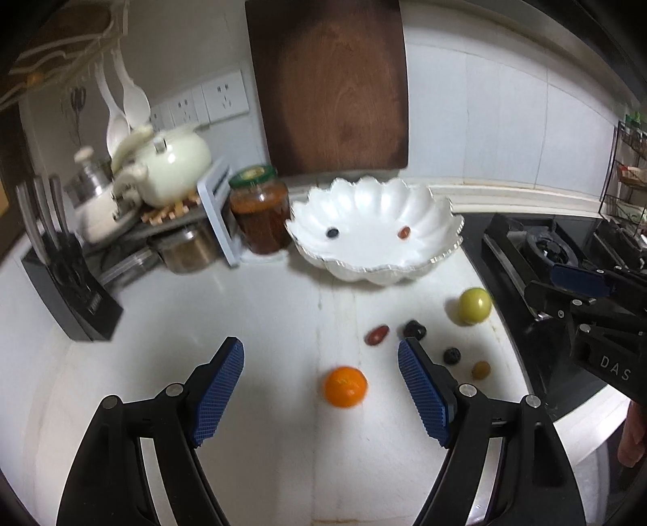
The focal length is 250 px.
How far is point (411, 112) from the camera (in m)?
0.385
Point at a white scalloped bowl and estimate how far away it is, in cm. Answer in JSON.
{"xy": [369, 212], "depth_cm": 48.3}
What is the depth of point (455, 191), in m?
0.484
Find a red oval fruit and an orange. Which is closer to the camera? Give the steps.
Red oval fruit: pixel (374, 338), depth ≈ 28.0 cm
Orange: pixel (344, 388), depth ≈ 21.9 cm
Comparison: 21.9 < 28.0
Closer to the camera: orange
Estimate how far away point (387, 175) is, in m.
0.484
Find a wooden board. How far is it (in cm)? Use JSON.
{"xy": [328, 61], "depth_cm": 30.6}
